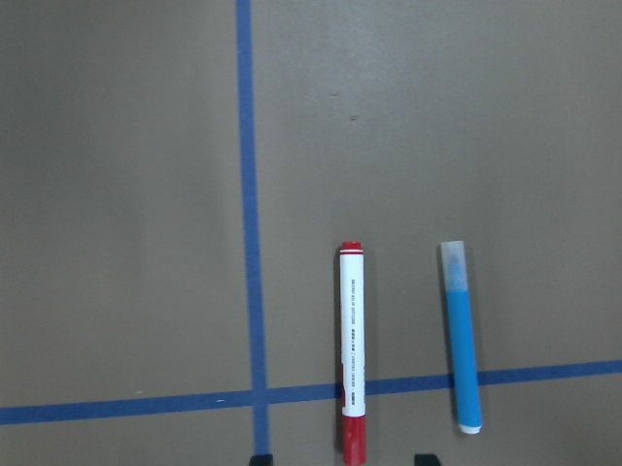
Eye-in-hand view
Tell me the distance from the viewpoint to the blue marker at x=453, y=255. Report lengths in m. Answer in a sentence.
In this image, the depth of the blue marker at x=453, y=255 is roughly 0.317 m.

